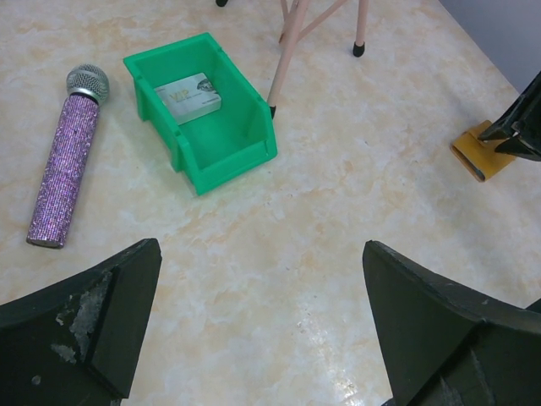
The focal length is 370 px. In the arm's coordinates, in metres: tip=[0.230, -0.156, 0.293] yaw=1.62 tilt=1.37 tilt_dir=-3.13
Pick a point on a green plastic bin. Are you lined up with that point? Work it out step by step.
Green plastic bin: at (221, 144)
Going straight down, the gripper lands at: (208, 343)
Offset right in the picture ~ 0.000 m
Offset up in the picture ~ 0.253 m
Picture right, in the arm's axes = (cos(yaw), sin(yaw)) = (cos(1.62), sin(1.62)) = (-0.049, 0.999)
Picture up, in the arm's axes = (-sin(yaw), cos(yaw)) = (-0.999, -0.049)
Move = offset right * picture right + offset up * picture up = 0.000 * (-0.049, 0.999) + 0.253 * (-0.999, -0.049) = (-0.253, -0.012) m
New position = tip + move = (0.230, -0.156) + (-0.253, -0.012) = (-0.023, -0.168) m
Distance to move = sqrt((-0.253)**2 + (-0.012)**2) = 0.253 m
Lined up (within 0.02 m)? 0.253 >= 0.02, so no
